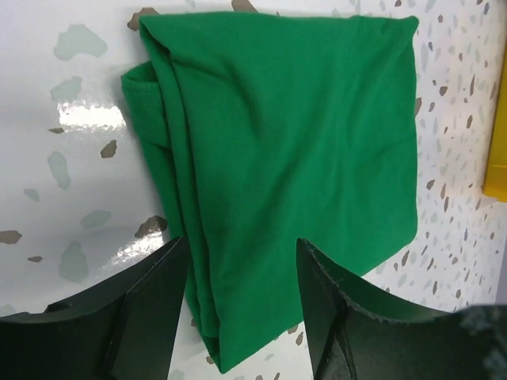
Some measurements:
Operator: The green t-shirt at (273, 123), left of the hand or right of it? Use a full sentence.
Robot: Relative to the gripper, the green t-shirt is on the right.
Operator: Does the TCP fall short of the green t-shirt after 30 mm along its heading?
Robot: yes
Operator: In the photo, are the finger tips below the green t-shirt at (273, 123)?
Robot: Yes.
